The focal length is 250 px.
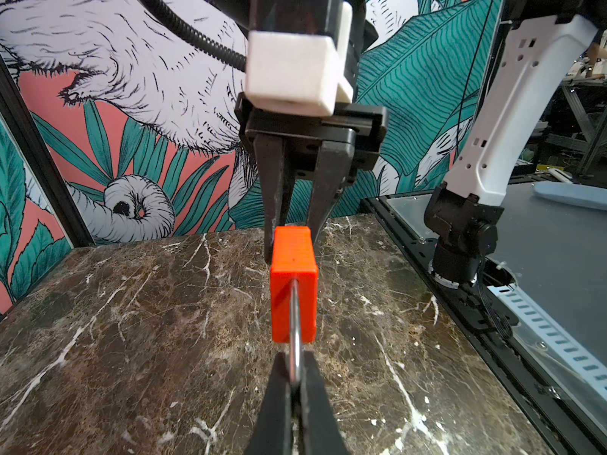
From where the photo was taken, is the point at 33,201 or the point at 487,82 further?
the point at 487,82

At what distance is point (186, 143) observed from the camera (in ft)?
1.874

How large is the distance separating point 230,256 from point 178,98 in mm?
330

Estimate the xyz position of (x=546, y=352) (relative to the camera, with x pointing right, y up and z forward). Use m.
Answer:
(0.304, -0.146, 0.337)

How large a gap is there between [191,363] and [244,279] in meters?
0.157

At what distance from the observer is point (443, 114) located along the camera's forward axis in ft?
2.087

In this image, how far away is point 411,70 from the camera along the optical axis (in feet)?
1.886

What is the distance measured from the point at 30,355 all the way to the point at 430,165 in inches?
34.39

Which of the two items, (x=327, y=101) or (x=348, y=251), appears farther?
(x=348, y=251)

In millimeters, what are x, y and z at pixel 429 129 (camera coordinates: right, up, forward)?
(315, 233, 649)

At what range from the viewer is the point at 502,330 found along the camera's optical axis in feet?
1.143

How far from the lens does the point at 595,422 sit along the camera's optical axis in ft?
0.908

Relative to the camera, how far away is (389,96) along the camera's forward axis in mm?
595

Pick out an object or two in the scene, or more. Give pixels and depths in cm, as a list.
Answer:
- padlock (282, 313): 11.4 cm

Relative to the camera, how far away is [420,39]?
1.801ft

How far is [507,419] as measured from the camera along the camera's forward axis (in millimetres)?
282

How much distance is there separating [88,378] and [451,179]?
0.550 m
